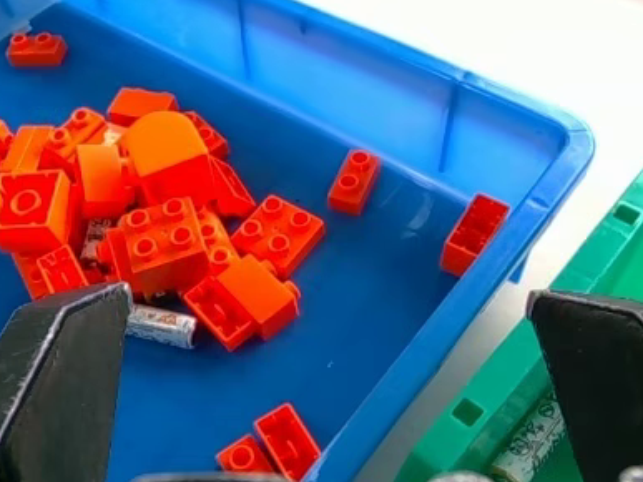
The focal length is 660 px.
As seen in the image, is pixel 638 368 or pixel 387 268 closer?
pixel 638 368

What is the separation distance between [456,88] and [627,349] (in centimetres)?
19.8

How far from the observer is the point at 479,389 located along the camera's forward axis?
182 millimetres

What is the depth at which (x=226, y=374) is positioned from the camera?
0.25 meters

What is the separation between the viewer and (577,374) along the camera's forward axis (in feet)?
0.29

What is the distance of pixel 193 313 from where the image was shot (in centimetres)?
26.5

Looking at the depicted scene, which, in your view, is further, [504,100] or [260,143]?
[260,143]

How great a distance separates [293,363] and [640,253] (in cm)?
12.7

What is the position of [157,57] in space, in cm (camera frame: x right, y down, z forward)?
(-9.2, -10.2, 36.7)

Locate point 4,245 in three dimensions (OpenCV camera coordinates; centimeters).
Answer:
(-13.4, 0.2, 26.9)

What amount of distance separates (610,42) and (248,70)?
0.621ft

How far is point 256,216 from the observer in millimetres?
287

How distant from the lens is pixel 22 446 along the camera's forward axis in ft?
0.19

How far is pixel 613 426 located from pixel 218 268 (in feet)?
0.66

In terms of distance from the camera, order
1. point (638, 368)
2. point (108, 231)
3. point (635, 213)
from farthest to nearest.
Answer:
point (108, 231)
point (635, 213)
point (638, 368)

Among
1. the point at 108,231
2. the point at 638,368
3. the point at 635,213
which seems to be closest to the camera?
the point at 638,368

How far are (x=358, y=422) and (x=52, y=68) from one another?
288 millimetres

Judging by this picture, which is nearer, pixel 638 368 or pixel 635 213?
pixel 638 368

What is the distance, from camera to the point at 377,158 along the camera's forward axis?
302 millimetres

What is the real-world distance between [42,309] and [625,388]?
6.9 centimetres

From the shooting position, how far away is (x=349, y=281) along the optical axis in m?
0.27

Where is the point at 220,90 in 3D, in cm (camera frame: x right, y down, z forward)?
(-5.3, -7.9, 34.7)

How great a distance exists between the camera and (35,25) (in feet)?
1.28
